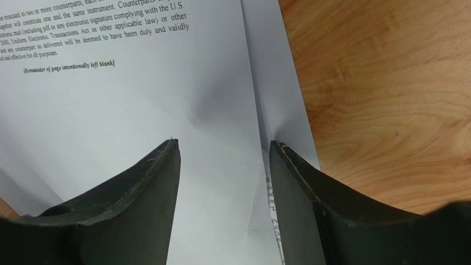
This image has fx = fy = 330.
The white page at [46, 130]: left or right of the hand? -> From what I can see, left.
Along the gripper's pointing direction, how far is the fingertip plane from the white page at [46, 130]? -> That'd be 4.2 centimeters.
